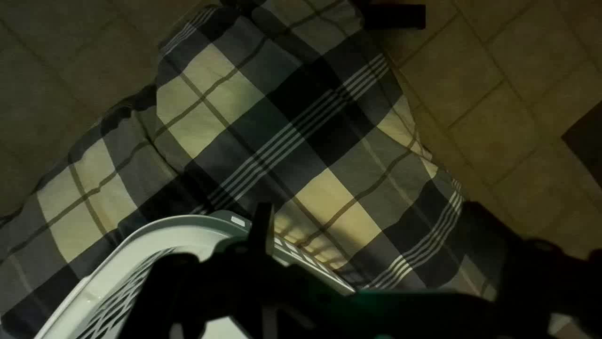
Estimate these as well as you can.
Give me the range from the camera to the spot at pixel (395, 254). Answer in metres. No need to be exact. Roughly 0.63 metres from the viewpoint.
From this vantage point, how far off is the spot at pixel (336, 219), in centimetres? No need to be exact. Around 60 centimetres.
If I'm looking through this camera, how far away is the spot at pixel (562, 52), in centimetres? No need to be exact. Approximately 126 centimetres.
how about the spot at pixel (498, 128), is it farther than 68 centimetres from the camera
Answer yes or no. Yes
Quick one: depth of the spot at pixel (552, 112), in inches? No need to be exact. It's about 51 inches away.
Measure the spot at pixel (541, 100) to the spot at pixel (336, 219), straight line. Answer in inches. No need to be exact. 45 inches or so.
